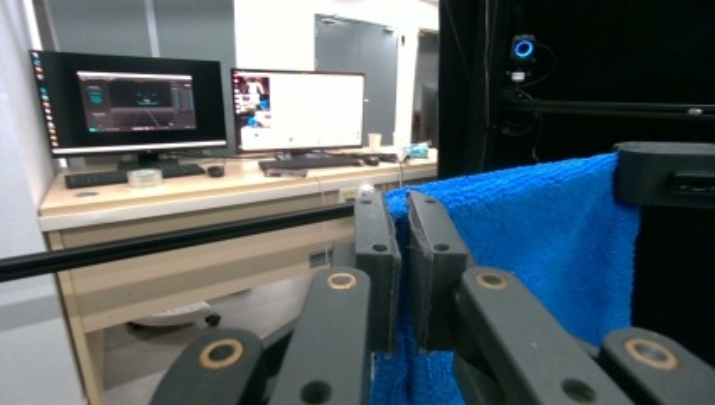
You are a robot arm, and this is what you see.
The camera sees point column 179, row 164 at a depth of 4.8 feet.
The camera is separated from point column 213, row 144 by 5.0 feet.
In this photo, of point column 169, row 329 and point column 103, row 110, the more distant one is point column 169, row 329.
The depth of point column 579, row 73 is 3.8 feet.
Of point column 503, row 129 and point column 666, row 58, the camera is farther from point column 503, row 129.
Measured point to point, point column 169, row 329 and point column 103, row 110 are 3.1 feet apart.
